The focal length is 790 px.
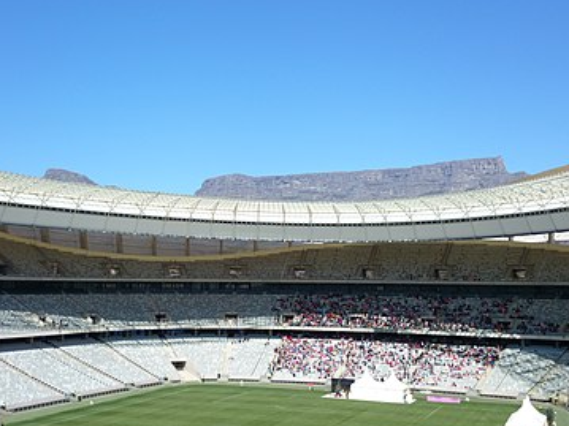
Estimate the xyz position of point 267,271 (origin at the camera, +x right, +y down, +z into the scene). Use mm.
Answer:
(-1606, 5352, 72288)

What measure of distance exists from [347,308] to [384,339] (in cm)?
441

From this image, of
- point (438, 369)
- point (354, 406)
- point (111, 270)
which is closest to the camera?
point (354, 406)

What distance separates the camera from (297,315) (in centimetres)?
6681

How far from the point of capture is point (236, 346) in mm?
65505

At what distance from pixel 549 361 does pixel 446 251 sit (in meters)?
16.5

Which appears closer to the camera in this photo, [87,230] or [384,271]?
[87,230]

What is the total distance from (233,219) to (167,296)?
941 centimetres

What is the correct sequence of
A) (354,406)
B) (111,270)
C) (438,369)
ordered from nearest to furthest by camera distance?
1. (354,406)
2. (438,369)
3. (111,270)

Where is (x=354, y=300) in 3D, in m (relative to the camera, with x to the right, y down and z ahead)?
(5.95, 7.46, 68.06)

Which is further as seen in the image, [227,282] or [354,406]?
[227,282]

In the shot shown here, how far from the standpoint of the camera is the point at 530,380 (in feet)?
175

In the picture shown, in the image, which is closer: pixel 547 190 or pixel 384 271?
pixel 547 190

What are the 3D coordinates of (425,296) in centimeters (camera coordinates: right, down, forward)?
(1172, 699, 6636)

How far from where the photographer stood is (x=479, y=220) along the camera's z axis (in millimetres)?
58843

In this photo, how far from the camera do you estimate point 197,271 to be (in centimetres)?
7146

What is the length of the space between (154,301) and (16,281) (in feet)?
39.5

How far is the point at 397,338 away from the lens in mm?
64174

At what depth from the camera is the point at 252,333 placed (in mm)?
67406

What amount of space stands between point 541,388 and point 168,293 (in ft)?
103

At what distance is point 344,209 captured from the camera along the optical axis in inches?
2611

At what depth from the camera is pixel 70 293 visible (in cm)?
6232

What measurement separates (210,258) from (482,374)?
27.1m
